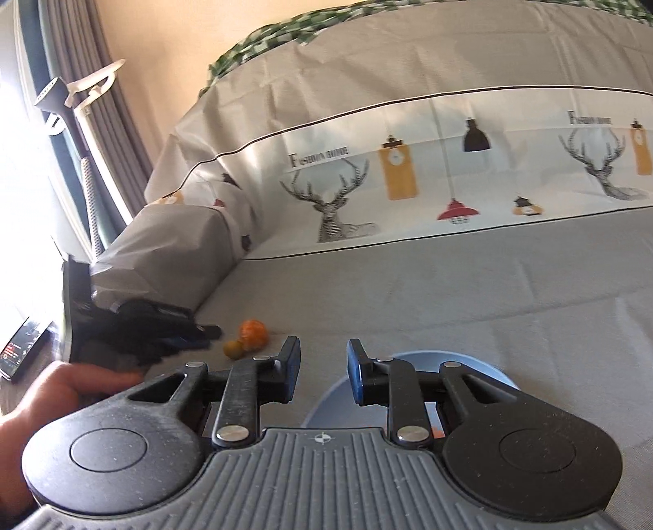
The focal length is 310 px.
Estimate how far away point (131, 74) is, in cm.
75.9
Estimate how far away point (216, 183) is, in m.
0.628
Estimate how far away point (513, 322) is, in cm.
29.5
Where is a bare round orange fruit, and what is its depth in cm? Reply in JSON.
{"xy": [255, 337], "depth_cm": 38.1}
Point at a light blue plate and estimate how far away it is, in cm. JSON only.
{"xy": [336, 411], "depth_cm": 26.5}
